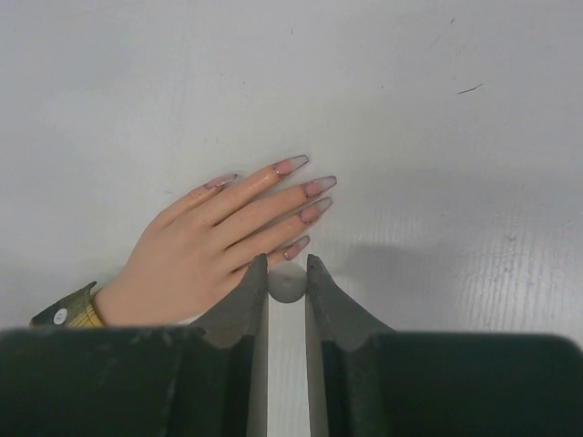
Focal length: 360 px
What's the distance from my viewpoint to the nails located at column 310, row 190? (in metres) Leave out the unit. 0.237
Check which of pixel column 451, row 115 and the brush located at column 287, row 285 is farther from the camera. pixel column 451, row 115
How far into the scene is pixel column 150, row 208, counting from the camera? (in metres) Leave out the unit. 0.305
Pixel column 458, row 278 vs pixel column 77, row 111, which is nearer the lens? pixel column 458, row 278
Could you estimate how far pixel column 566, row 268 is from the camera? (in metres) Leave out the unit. 0.187
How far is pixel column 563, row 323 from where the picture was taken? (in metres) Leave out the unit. 0.186
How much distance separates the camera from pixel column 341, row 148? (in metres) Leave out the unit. 0.241
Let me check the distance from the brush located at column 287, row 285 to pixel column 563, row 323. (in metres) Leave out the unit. 0.161
